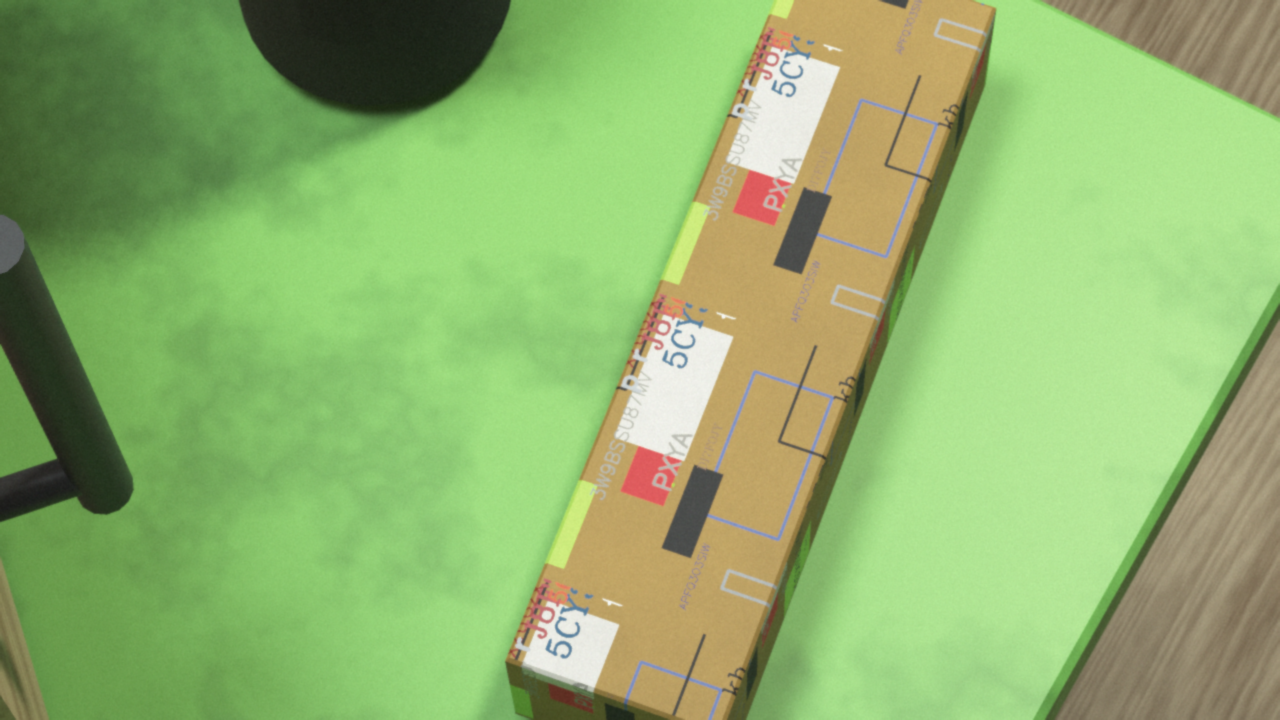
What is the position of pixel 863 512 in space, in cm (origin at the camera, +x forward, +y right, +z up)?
(73.5, 4.8, -3.2)

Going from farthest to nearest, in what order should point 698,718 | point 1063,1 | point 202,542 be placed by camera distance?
point 1063,1 > point 202,542 > point 698,718

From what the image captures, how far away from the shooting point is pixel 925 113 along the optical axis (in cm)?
73.1

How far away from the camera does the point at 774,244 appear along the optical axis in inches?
28.33

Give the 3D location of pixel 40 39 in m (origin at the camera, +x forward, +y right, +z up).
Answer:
(0.785, -0.136, 0.073)

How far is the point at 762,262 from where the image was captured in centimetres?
71.8

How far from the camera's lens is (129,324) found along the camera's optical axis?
0.76m

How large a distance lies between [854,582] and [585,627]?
2.76 inches

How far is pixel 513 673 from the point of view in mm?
692

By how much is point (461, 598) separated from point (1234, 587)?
848 mm

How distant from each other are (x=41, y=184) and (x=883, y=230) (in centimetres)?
19.2

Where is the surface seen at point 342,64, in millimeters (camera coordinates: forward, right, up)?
(753, -65, 64)

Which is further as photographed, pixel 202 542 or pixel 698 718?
pixel 202 542

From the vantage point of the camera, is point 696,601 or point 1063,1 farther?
point 1063,1

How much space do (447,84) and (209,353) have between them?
3.18 inches

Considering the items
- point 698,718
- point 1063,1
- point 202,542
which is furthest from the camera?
point 1063,1

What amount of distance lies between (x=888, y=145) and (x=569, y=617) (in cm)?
12.4

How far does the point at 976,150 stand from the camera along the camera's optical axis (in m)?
0.77

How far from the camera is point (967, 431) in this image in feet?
2.44

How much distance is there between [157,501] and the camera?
2.430 ft

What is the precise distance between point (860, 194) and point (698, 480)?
0.07 meters

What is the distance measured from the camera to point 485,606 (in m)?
0.73
